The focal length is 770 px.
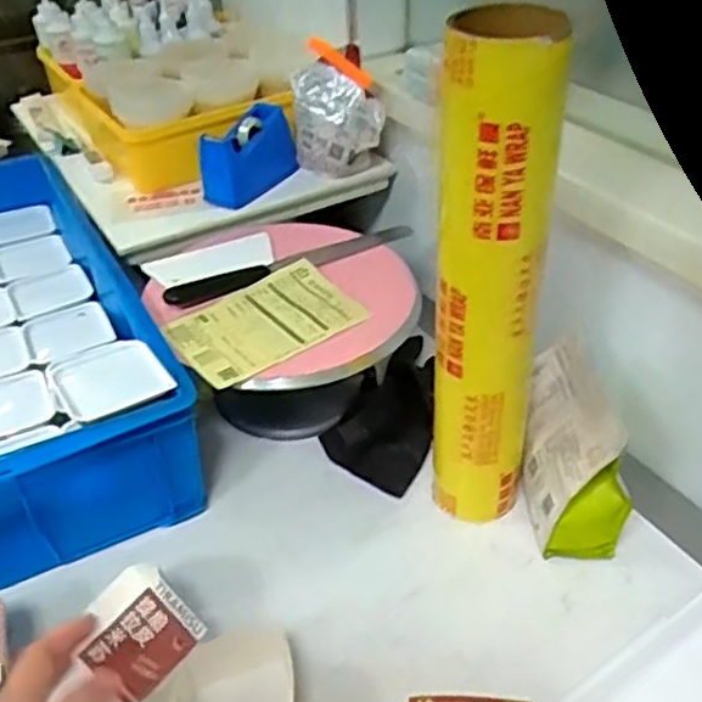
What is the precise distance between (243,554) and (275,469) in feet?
0.367

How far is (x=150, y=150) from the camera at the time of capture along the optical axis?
1.018 m

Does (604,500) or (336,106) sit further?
(336,106)

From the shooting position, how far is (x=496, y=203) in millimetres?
553

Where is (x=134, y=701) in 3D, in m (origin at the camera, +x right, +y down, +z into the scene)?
(-0.162, 0.262, 0.580)

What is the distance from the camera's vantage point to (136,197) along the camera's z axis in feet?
3.357

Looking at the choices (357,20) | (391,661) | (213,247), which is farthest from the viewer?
(357,20)

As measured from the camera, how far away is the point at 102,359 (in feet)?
2.561

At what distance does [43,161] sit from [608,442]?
2.923 feet

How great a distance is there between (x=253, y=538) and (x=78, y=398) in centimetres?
22.3

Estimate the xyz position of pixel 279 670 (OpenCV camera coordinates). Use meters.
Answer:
(-0.061, 0.274, 0.664)

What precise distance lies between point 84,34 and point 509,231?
3.086 feet

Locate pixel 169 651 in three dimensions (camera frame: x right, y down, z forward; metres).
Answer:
(-0.139, 0.230, 0.595)

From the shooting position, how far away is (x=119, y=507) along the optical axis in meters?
0.729

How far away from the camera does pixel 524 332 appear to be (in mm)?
629

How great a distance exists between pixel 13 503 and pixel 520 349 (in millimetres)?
445

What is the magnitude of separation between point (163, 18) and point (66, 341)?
2.025 feet

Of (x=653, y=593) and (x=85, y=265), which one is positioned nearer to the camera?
(x=653, y=593)

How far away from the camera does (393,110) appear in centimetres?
102.0

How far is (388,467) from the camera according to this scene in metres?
0.829

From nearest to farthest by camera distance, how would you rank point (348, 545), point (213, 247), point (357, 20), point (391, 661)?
1. point (391, 661)
2. point (348, 545)
3. point (213, 247)
4. point (357, 20)

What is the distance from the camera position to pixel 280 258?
3.010 feet

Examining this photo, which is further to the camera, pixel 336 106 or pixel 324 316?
pixel 336 106
